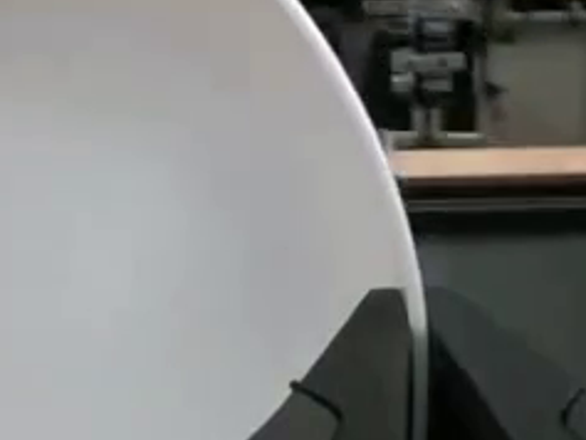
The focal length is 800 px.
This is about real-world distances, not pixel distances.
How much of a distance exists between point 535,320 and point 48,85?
1.505ft

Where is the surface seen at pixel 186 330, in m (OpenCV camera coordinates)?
(-0.019, 0.020, 0.150)

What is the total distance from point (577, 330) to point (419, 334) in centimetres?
47.8

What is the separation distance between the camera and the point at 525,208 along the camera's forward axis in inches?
26.39

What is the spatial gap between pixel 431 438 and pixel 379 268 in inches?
1.23

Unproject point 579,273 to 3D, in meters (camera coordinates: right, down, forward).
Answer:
(0.216, 0.040, 0.593)

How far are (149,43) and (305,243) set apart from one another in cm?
4.3

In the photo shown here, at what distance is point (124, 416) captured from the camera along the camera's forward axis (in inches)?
6.05

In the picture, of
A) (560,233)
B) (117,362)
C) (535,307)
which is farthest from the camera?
(560,233)

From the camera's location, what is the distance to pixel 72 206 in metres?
0.16

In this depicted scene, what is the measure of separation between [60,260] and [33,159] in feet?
0.07

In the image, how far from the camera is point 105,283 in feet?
0.51

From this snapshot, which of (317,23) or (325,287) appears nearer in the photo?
(325,287)

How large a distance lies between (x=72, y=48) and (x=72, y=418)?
0.07m

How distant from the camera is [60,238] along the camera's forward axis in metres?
0.16

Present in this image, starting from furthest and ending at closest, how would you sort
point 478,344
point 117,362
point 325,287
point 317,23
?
point 317,23 → point 117,362 → point 325,287 → point 478,344

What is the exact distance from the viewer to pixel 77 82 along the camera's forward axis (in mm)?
147

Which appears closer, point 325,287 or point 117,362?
point 325,287

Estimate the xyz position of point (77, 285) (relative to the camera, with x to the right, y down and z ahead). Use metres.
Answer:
(-0.041, 0.012, 0.158)

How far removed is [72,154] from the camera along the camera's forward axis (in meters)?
0.15

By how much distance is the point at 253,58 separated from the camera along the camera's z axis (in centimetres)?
12.4

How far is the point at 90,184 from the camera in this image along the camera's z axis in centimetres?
15.4

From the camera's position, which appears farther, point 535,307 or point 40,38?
point 535,307
